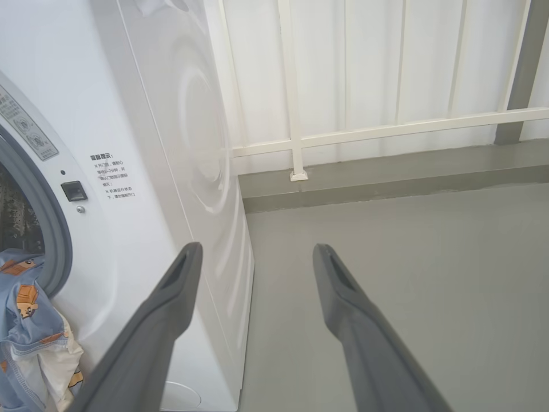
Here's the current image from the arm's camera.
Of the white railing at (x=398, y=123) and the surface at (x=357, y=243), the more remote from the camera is the white railing at (x=398, y=123).
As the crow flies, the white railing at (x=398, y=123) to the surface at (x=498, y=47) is 348 millimetres.
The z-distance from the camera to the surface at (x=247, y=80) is 888 millimetres.
